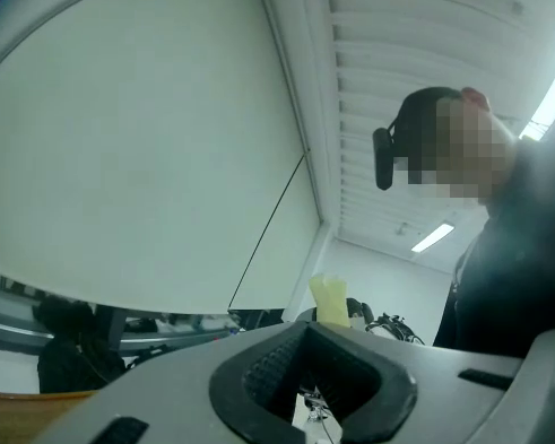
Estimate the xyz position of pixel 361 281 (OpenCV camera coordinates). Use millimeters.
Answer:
(1791, 1286, 3247)

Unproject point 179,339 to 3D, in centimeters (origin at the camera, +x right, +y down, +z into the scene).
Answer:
(-77.5, 85.5, 104.9)

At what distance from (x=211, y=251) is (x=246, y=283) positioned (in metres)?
0.569

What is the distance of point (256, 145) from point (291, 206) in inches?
34.57

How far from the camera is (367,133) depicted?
1.691m

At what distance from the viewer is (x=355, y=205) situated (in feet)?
9.321

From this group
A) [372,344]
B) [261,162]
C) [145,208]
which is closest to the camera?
[372,344]

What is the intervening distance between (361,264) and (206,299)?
3342 mm

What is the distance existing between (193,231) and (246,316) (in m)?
1.574

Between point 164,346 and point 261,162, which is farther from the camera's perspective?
point 261,162

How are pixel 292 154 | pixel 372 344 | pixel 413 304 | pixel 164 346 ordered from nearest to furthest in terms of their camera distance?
1. pixel 372 344
2. pixel 164 346
3. pixel 292 154
4. pixel 413 304

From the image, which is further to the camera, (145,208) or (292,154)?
(292,154)

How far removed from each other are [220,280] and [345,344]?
4.035 feet

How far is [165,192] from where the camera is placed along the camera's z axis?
721 mm

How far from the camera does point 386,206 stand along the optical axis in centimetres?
244.6

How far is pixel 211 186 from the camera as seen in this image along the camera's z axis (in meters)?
0.946

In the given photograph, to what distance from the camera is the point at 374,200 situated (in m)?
2.488

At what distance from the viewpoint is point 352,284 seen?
327.2 cm

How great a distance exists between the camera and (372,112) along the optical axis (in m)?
1.448

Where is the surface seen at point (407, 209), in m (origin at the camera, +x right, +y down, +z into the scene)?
(2.017, -0.242, 2.225)

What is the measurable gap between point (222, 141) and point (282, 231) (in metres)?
1.150

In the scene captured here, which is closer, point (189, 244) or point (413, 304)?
point (189, 244)

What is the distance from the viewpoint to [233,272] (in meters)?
1.274
